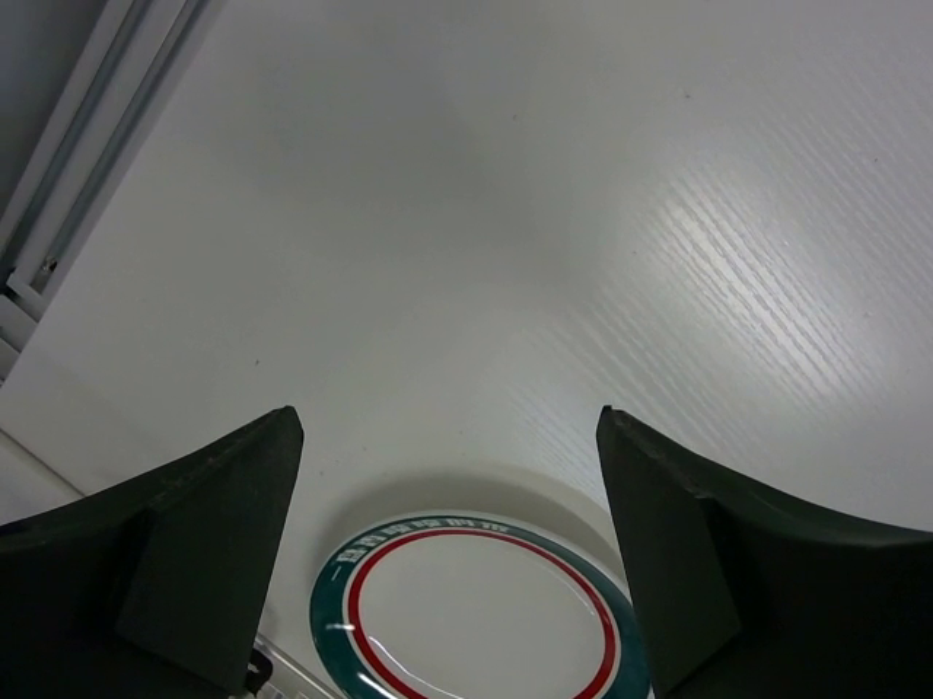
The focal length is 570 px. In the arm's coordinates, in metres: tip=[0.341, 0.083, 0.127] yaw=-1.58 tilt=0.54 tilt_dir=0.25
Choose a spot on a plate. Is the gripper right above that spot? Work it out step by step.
Plate: at (455, 605)
Where the gripper would land: (495, 301)
Error right in the image ≈ -0.022 m
Error up in the image ≈ -0.186 m
Image right, in the arm's axes = (cos(yaw), sin(yaw)) = (cos(-1.58), sin(-1.58)) = (-0.009, -1.000)
Image up, in the arm's axes = (-sin(yaw), cos(yaw)) = (1.000, -0.009)
Move = error right · image right + error up · image up = -0.022 · (-0.009, -1.000) + (-0.186) · (1.000, -0.009) = (-0.186, 0.024) m
Goal = tip + move = (0.341, 0.083) + (-0.186, 0.024) = (0.155, 0.107) m
Length of the move = √((-0.186)² + 0.024²) = 0.188 m
Lined up (within 0.02 m)? 0.188 ≥ 0.02, so no
